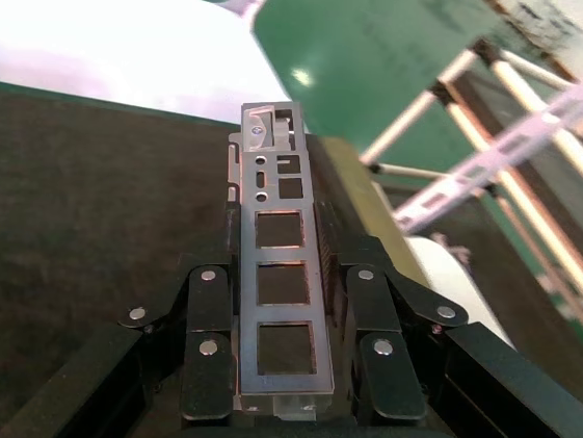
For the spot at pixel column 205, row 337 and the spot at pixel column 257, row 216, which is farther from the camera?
The spot at pixel column 257, row 216

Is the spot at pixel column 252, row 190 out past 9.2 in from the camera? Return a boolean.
False

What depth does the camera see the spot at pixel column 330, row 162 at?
About 14.8 in

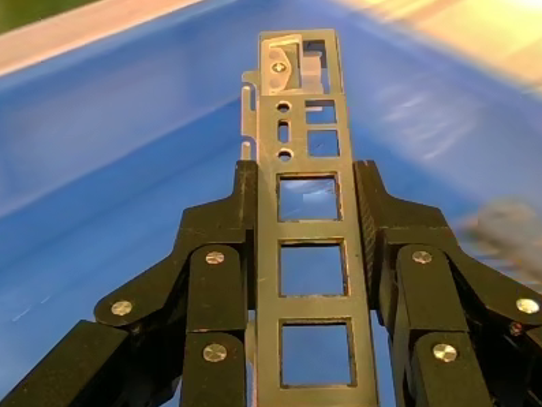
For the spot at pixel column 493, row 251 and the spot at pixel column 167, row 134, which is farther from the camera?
The spot at pixel column 167, row 134

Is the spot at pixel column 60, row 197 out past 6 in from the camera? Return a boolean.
True

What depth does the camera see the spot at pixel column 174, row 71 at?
About 13.4 in

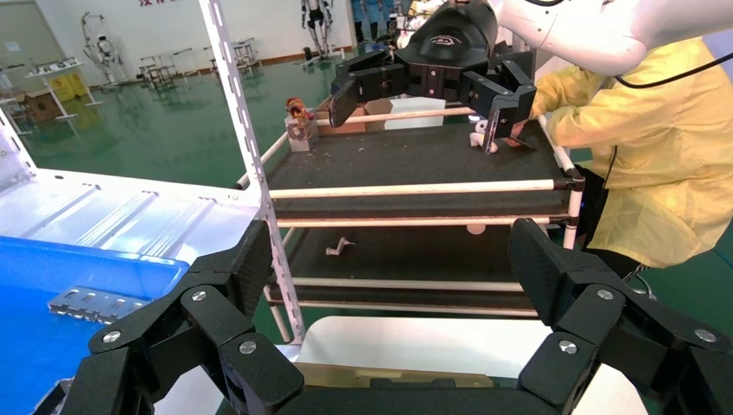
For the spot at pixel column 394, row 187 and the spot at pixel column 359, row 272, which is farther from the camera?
The spot at pixel column 359, row 272

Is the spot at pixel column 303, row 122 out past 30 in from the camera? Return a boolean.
True

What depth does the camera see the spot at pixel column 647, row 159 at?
About 38.8 in

